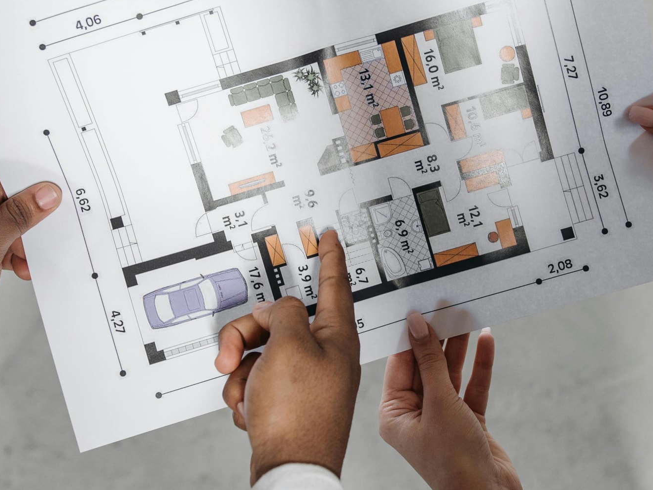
Question: Say the depth of the floor plan paper @ (330, 116). Answer in cm.
Answer: 64.8 centimetres

